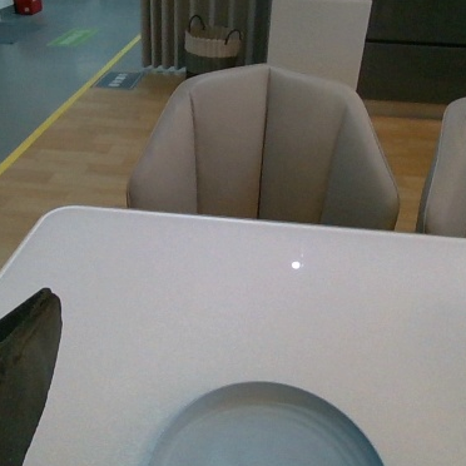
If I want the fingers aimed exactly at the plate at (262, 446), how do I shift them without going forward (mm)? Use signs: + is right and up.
[+32, -344]
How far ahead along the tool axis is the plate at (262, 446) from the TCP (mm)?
202
